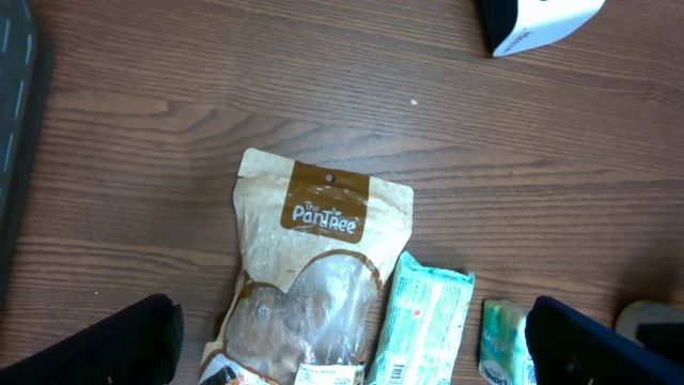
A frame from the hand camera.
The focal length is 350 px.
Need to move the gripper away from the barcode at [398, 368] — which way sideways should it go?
Left.
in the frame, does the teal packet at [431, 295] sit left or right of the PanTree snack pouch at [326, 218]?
Right.
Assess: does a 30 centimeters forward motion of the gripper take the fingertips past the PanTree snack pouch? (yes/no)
Yes.
